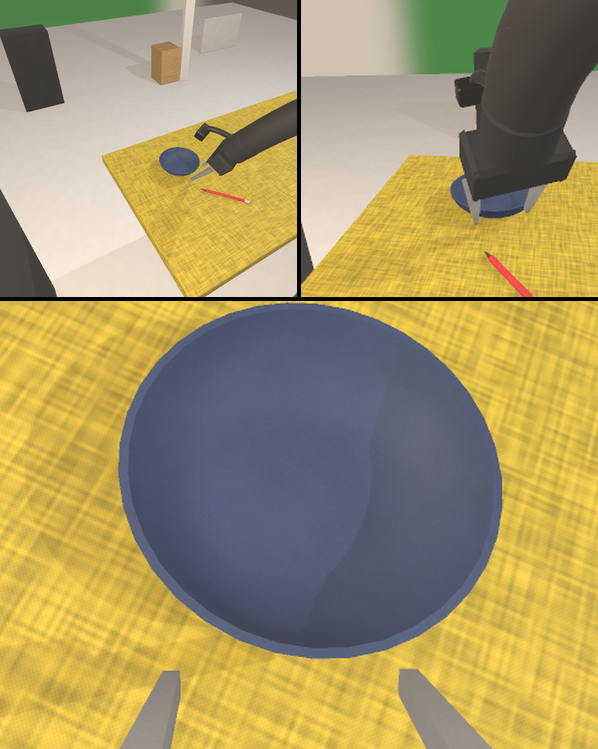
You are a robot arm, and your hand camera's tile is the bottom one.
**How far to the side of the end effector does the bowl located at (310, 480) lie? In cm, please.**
1.3 cm to the right

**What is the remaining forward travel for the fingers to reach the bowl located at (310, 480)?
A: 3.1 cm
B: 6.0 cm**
B

